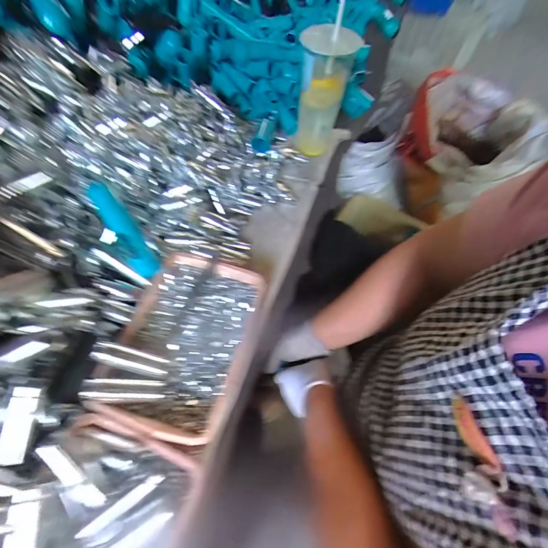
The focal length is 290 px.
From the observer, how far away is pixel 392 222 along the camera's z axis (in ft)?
3.018

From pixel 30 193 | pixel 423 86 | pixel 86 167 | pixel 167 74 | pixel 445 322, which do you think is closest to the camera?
pixel 445 322

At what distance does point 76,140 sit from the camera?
0.367m

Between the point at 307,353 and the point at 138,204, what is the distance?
34.2 centimetres

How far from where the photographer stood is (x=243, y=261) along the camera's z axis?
414 mm

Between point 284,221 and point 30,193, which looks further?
point 284,221

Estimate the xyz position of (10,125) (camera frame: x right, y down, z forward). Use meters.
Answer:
(-0.309, -0.174, 0.341)

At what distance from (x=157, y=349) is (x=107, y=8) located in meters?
0.549

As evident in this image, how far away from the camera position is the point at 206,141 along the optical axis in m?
0.458

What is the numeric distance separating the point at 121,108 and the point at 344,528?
581mm

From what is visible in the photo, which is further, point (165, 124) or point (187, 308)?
point (165, 124)

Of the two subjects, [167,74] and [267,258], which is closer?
[267,258]

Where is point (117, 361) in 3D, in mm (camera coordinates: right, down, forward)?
(-163, 91, 301)

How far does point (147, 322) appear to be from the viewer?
35.0cm

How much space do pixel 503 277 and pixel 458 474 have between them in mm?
147

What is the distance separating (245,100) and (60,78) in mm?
314

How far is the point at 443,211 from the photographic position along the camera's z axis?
2.701 feet

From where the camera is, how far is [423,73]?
7.162 feet

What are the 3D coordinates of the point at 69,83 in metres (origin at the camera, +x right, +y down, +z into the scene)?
(-0.283, -0.264, 0.402)

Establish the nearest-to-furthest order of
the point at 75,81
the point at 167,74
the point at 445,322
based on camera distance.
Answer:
the point at 445,322, the point at 75,81, the point at 167,74

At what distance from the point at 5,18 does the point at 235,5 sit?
0.399 m

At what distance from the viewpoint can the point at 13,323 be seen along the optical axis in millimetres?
281

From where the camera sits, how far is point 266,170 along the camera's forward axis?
1.585 feet
